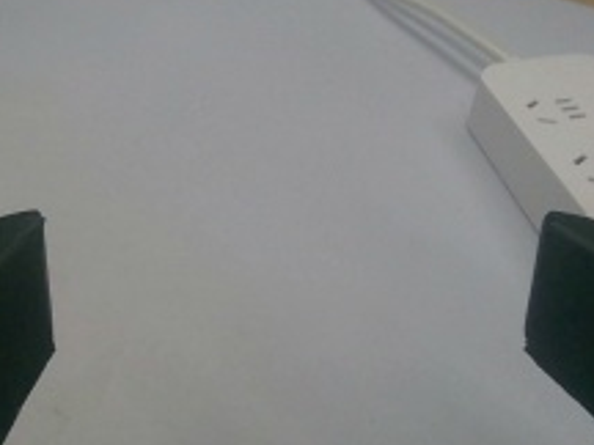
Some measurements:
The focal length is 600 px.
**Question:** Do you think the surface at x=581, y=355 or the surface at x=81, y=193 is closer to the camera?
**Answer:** surface at x=581, y=355

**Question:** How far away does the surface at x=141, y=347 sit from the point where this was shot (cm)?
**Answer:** 22.3

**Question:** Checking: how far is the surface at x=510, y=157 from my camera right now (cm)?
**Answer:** 28.2

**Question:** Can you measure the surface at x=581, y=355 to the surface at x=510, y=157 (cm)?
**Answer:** 20.3

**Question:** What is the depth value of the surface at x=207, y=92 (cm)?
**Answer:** 34.8

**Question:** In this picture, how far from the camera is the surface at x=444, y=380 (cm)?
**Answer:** 21.7

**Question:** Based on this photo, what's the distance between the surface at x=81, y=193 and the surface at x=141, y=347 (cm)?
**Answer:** 10.0

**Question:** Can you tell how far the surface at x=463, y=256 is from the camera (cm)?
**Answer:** 25.9

